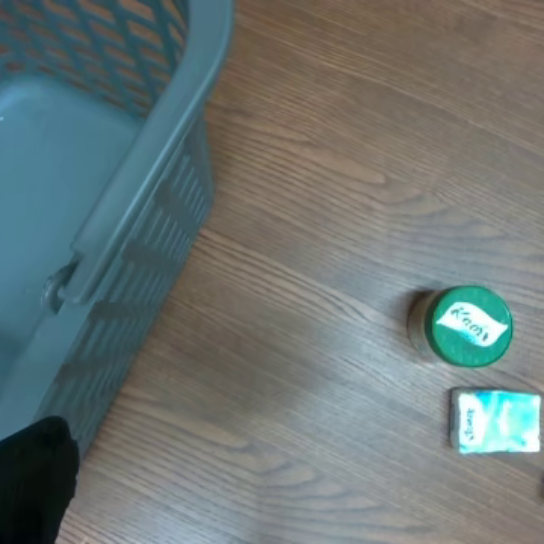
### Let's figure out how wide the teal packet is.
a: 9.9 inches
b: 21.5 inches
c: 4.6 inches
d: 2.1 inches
d

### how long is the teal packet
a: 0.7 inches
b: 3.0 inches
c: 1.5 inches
b

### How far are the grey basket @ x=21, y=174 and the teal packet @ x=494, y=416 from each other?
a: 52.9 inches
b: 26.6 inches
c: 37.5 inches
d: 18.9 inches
d

